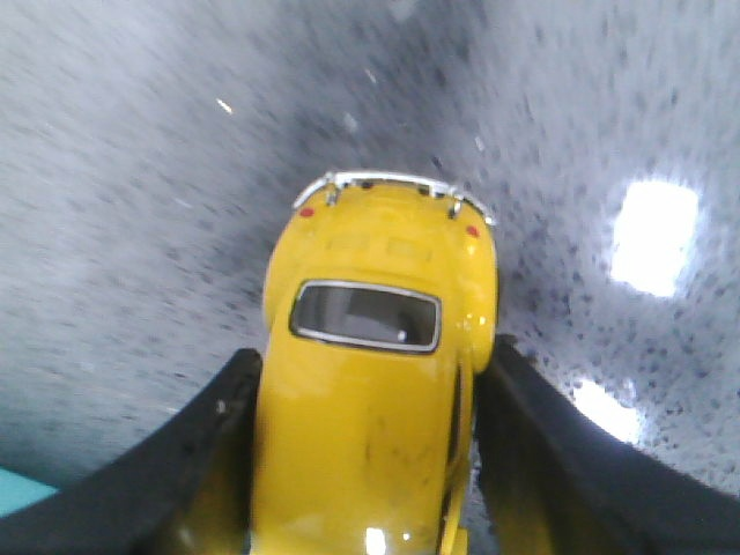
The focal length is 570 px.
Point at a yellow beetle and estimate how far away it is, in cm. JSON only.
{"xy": [382, 286], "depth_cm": 9.7}
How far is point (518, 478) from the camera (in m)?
0.091
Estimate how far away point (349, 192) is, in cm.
11.1
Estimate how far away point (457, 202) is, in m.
0.113
